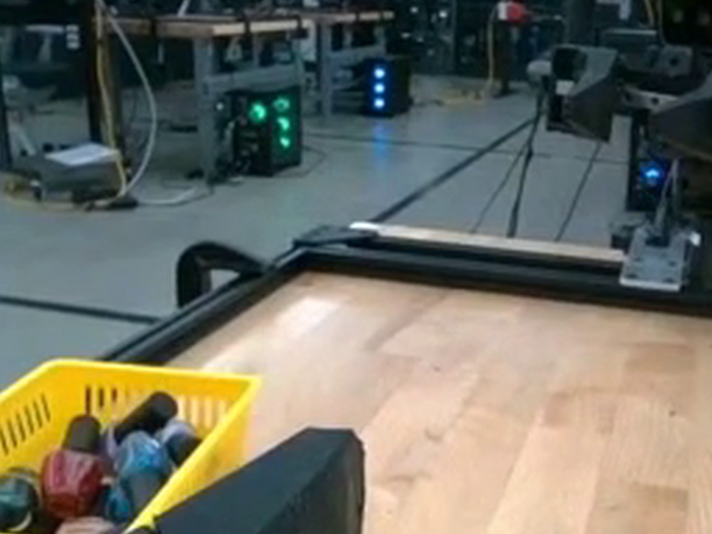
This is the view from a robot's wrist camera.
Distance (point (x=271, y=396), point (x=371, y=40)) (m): 5.63
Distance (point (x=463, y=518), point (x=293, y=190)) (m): 4.23
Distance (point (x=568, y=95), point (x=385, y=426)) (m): 0.23
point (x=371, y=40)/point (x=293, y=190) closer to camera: point (x=293, y=190)
